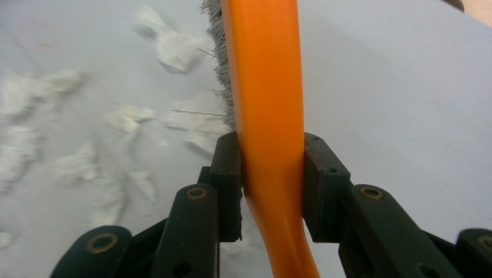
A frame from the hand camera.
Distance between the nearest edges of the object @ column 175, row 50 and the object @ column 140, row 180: 9 cm
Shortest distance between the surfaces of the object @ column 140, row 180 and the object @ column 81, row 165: 2 cm
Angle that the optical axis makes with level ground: 72 degrees
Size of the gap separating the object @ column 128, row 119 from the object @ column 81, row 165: 2 cm
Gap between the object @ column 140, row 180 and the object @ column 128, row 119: 3 cm
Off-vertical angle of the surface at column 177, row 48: 84 degrees
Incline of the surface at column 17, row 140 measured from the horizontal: 14 degrees
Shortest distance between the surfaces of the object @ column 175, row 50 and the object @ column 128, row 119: 4 cm
